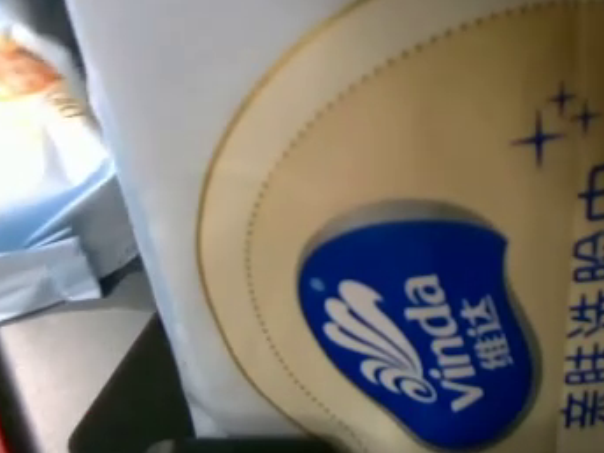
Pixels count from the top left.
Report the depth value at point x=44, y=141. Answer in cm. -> The distance between the lens and point x=44, y=141 is 16.3 cm.
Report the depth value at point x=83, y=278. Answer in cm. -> The distance between the lens and point x=83, y=278 is 24.0 cm.
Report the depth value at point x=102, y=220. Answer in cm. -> The distance between the lens and point x=102, y=220 is 19.8 cm.
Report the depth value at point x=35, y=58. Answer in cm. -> The distance between the lens and point x=35, y=58 is 17.0 cm.
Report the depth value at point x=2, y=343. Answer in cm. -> The distance between the lens and point x=2, y=343 is 25.9 cm.
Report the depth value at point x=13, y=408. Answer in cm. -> The distance between the lens and point x=13, y=408 is 25.5 cm.
